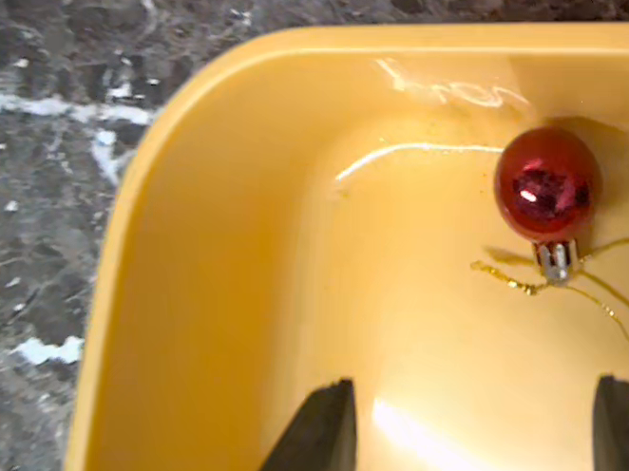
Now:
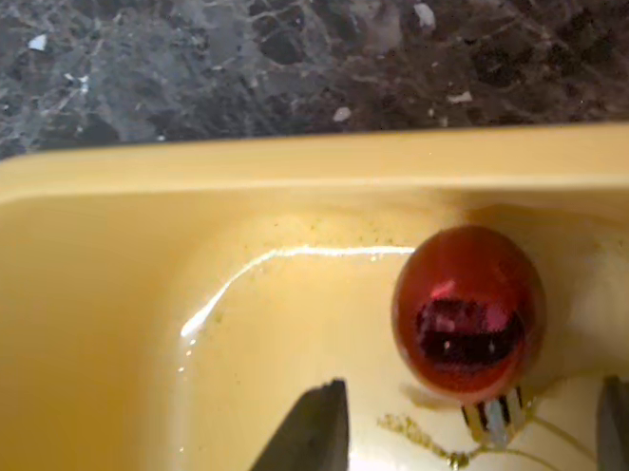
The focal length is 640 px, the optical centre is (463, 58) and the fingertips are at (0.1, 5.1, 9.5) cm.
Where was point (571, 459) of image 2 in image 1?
[607, 298]
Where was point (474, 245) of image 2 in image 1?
[555, 138]
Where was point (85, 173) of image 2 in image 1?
[328, 41]
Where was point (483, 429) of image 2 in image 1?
[550, 268]
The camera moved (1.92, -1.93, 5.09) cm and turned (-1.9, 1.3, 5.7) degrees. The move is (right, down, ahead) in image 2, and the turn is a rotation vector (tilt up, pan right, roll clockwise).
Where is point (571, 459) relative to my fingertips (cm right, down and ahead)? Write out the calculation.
In image 1: (607, 298)
Lens distortion: small
With the camera's turn undone = (607, 298) rotated by (1.9, -1.3, -5.7) degrees = (612, 259)
Shift in y = 259 - 459 = -200 px
Pixels from centre = 259 - 58 = 201 px
Depth = (focal length * move down - pixels from centre * move ahead) / shift = (640 * (-1.93) - 201 * 5.09) / (-200) = (-1235.2 - 1023.09) / (-200) = -2258.29 / (-200) = 11.3 cm
Right of the camera: about 1.9 cm
Down from the camera: about 6.6 cm
From the fingertips = (right, down, depth) - fingertips = (1.9, 6.6, 11.3) - (0.1, 5.1, 9.5) = (1.8, 1.5, 1.8) cm
Between the fingers? no
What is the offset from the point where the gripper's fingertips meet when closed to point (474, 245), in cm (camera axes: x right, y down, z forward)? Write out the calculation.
In image 1: (555, 138)
Lens distortion: small
With the camera's turn undone = (555, 138) rotated by (1.9, -1.3, -5.7) degrees = (546, 108)
Shift in y = 108 - 245 = -137 px
Pixels from centre = 108 - 58 = 50 px
Depth = (focal length * move down - pixels from centre * move ahead) / shift = (640 * (-1.93) - 50 * 5.09) / (-137) = (-1235.2 - 254.5) / (-137) = -1489.7 / (-137) = 10.9 cm
Right of the camera: about 0.2 cm
Down from the camera: about 3.0 cm
From the fingertips = (right, down, depth) - fingertips = (0.2, 3.0, 10.9) - (0.1, 5.1, 9.5) = (0.1, -2.1, 1.4) cm
Between the fingers? no
